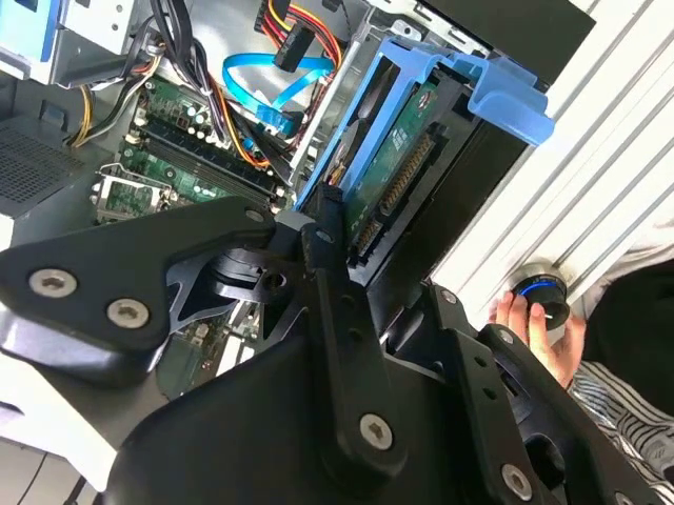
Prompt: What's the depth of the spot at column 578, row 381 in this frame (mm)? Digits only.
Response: 793

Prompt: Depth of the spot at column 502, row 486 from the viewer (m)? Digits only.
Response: 0.064

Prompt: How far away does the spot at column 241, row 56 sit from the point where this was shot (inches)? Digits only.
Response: 10.4

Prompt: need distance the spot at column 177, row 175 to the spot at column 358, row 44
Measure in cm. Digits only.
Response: 25.2

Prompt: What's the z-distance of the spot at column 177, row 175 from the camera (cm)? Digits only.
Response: 42.1

